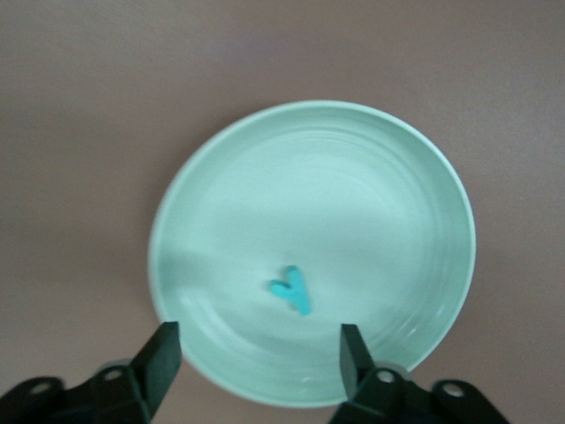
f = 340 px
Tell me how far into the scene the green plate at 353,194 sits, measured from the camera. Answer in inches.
8.6

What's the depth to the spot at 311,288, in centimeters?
23.4

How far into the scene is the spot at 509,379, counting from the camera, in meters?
0.273

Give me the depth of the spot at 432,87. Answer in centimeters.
21.3

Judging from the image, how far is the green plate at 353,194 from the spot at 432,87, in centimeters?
8.3

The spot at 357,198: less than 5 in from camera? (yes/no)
No

